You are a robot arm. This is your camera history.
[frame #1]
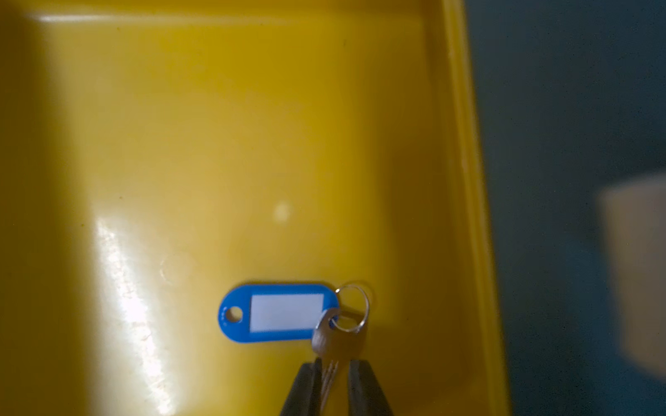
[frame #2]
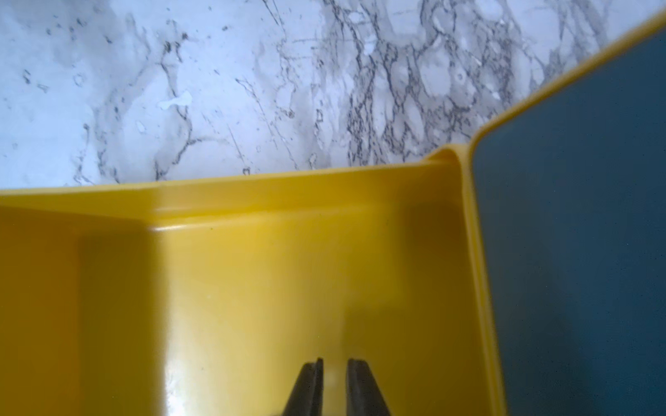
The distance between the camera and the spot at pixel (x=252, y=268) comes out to 13cm.
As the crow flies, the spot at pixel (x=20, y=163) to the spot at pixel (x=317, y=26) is 15cm.
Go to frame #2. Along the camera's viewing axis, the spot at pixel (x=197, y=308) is 13cm out.
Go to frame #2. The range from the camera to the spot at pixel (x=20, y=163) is 12cm.
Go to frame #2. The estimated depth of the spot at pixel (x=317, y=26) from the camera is 16cm.
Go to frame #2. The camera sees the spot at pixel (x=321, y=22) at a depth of 16cm.
